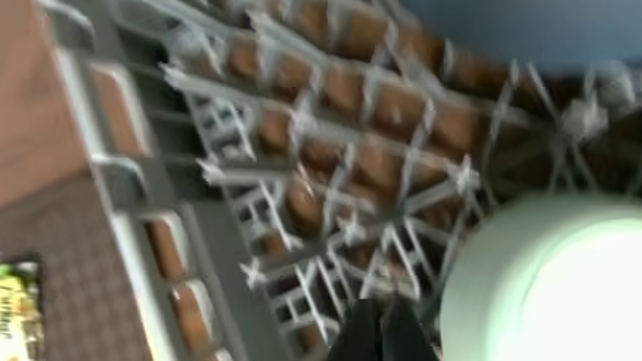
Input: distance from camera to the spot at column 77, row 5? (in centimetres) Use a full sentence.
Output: The z-distance from the camera to the spot at column 77, row 5 is 28.4 centimetres.
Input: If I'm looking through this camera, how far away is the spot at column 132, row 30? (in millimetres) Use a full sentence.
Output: The distance between the lens and the spot at column 132, row 30 is 318 millimetres.
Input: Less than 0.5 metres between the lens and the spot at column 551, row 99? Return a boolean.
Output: true
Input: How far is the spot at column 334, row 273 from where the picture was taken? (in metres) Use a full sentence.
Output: Looking through the camera, the spot at column 334, row 273 is about 0.292 metres away.
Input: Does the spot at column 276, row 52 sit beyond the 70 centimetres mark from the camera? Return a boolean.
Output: false
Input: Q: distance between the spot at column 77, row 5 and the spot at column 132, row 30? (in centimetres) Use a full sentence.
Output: The Euclidean distance from the spot at column 77, row 5 to the spot at column 132, row 30 measures 3.9 centimetres.
